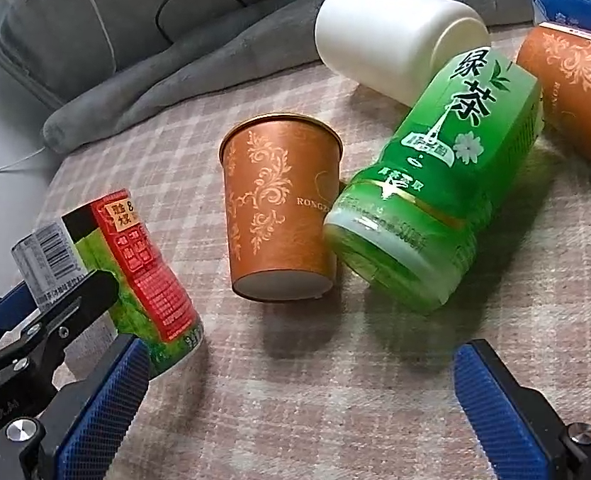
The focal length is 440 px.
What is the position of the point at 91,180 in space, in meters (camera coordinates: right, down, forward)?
(-0.231, -0.066, 0.454)

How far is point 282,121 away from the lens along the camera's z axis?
8.82 inches

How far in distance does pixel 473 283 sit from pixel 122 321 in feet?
0.56

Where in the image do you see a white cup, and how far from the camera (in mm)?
(392,40), 216 mm

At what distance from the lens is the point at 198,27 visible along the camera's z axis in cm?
38.7

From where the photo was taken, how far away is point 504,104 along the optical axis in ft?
0.57

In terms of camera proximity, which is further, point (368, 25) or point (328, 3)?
point (328, 3)

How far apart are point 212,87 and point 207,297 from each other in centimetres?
22.0

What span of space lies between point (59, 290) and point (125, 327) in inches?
1.52

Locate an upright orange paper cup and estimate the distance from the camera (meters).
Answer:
(278, 206), 0.208 meters

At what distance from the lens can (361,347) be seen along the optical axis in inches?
8.24

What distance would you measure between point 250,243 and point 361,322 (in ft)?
0.23

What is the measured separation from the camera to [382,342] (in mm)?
205

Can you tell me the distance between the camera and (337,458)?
0.18 metres

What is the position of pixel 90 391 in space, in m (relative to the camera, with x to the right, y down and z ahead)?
(-0.046, 0.034, 0.086)

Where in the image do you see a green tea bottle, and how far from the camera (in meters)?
(438, 181), 0.164 meters

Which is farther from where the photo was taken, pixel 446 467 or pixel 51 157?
pixel 51 157

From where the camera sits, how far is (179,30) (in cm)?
39.7

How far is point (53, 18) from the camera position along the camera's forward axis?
402mm

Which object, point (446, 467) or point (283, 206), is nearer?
point (446, 467)
